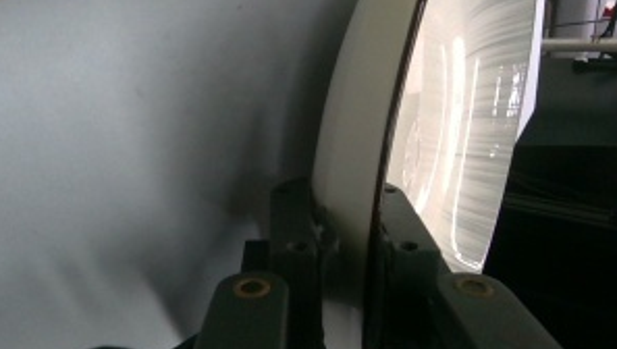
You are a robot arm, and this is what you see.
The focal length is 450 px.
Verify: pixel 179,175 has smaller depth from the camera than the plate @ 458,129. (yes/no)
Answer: yes
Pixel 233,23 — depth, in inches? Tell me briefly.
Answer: Pixel 233,23 lies at roughly 4.0 inches from the camera.
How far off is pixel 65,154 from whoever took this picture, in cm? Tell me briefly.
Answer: The depth of pixel 65,154 is 7.5 centimeters.
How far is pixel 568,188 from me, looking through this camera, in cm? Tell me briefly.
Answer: Pixel 568,188 is at a depth of 142.0 centimeters.
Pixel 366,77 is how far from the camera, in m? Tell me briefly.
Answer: The distance between the lens and pixel 366,77 is 0.085 meters.
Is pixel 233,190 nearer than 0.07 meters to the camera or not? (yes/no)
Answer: no
